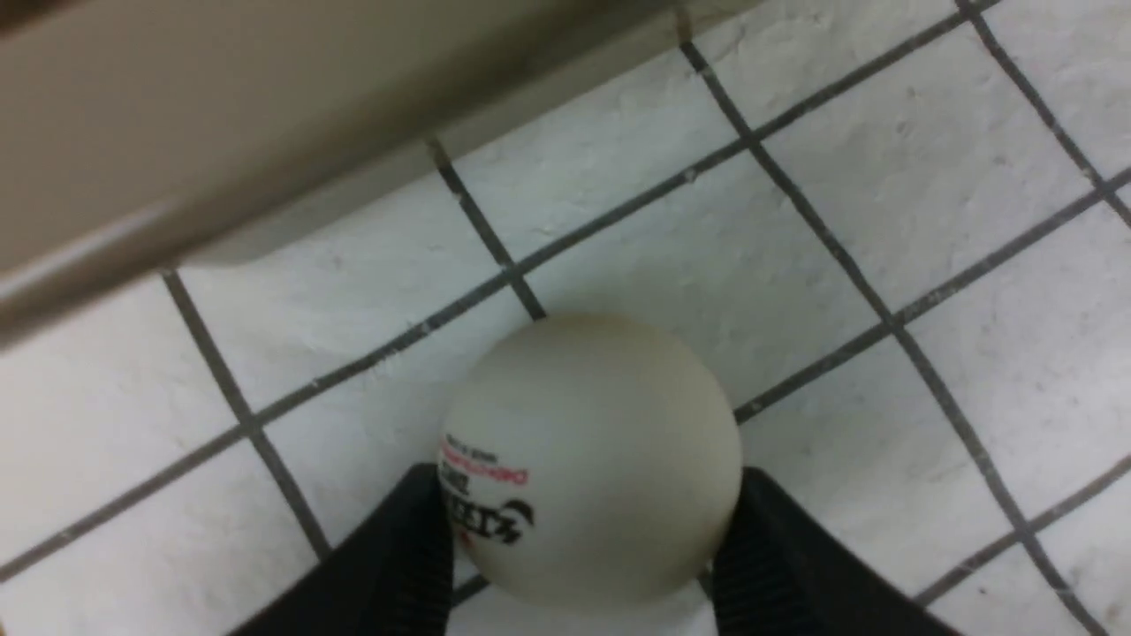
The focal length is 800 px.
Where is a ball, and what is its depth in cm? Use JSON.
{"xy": [590, 447], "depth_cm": 9.9}
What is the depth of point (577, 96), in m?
0.14
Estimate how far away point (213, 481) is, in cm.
12.6
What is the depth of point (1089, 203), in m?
0.14
